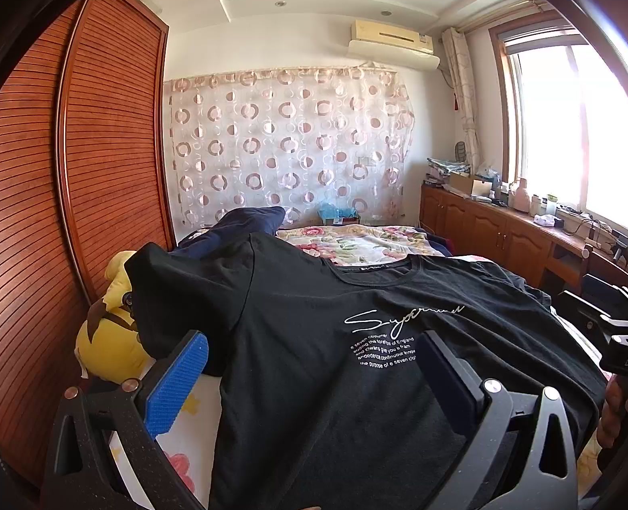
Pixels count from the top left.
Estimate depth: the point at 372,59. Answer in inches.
66.8 in
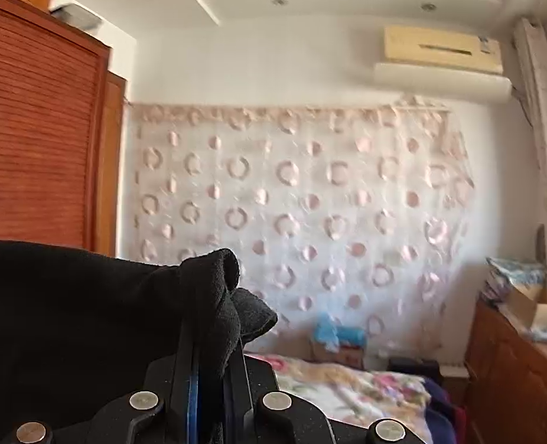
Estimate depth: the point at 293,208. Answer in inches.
89.3 in
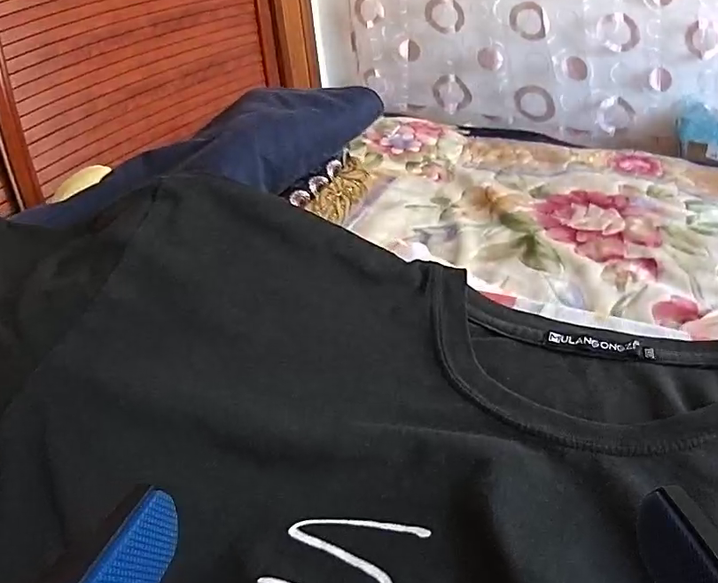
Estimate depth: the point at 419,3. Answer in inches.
76.2 in
